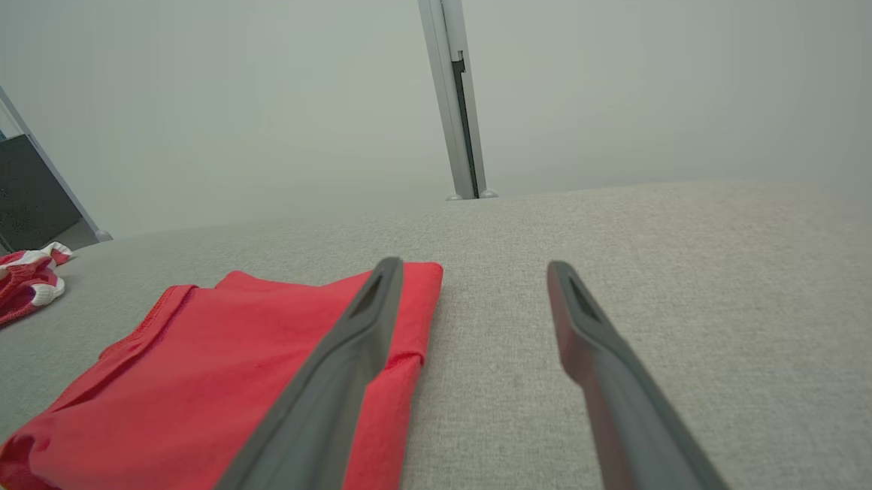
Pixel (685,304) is 0.0 centimetres above the table.
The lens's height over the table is 18.1 centimetres.
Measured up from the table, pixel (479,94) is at 5.1 centimetres.
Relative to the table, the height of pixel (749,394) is 0.0 centimetres.
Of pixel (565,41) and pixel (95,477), pixel (95,477) is lower.
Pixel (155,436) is 3.4 centimetres above the table.
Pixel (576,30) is 13.1 centimetres above the table.
